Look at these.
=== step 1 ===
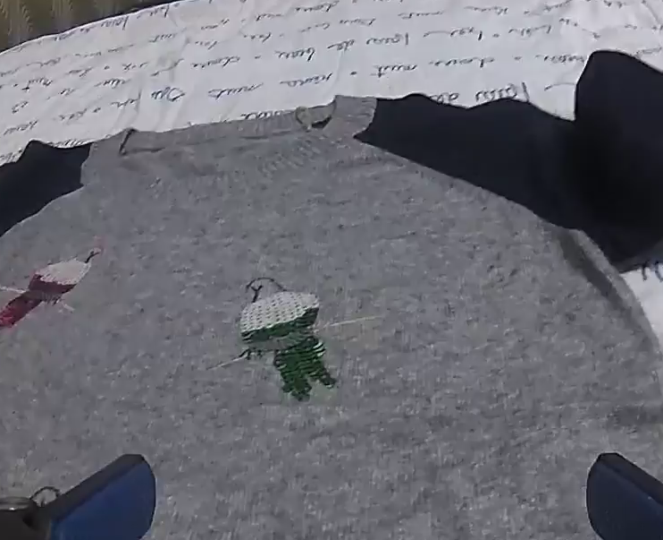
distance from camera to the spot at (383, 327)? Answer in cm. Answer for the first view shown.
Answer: 27.2
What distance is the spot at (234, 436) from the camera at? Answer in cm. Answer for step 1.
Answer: 23.7
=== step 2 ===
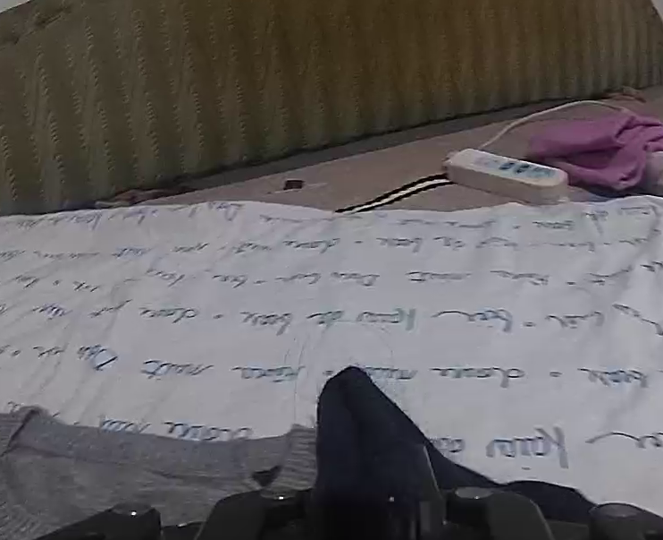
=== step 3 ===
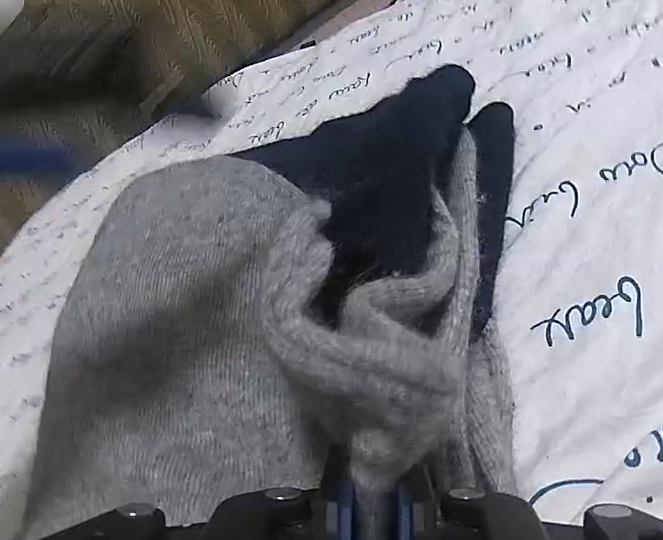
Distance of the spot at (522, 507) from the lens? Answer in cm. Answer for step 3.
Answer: 9.1
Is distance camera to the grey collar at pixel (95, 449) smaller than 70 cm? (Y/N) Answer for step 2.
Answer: Y.
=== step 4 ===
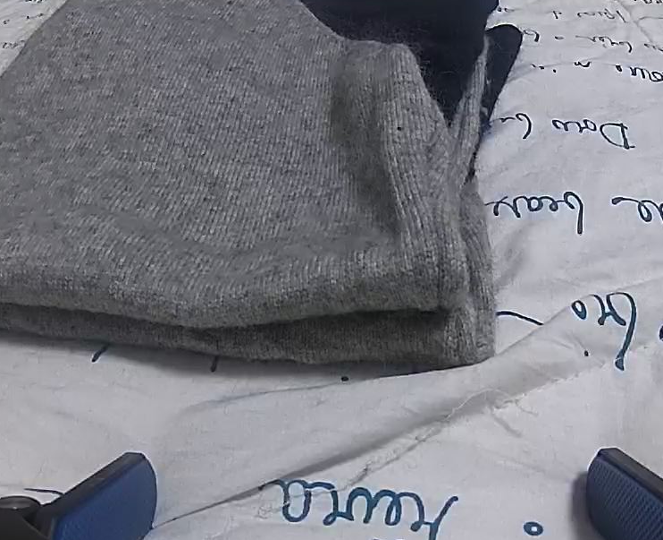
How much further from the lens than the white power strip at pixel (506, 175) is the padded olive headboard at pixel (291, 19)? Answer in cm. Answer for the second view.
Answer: 25.3
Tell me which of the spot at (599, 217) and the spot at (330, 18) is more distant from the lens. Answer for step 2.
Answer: spot at (330, 18)
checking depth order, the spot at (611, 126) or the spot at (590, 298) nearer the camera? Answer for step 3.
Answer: spot at (590, 298)
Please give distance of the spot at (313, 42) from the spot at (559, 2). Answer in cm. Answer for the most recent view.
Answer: 27.6
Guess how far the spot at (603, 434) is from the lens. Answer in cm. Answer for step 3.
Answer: 15.2
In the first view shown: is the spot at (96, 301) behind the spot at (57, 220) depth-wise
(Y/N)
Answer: N.
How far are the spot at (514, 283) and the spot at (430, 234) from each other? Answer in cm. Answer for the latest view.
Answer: 4.8
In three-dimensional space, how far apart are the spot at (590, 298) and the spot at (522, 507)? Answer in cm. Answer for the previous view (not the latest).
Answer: 11.9
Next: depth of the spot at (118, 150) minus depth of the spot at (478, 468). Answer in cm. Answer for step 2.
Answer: 70.8
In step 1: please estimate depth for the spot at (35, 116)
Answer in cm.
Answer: 60.2
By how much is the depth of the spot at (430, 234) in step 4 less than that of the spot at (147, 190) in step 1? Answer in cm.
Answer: 26.2
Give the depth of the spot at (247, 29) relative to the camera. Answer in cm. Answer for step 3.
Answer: 117.2
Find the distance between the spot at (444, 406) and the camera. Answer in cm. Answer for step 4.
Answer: 15.3
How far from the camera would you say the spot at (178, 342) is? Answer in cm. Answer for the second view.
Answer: 43.7
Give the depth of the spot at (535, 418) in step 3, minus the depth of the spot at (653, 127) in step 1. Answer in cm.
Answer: -13.9
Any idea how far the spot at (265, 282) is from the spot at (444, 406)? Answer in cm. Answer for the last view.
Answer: 5.1
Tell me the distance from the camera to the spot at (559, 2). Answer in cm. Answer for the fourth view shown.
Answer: 45.5
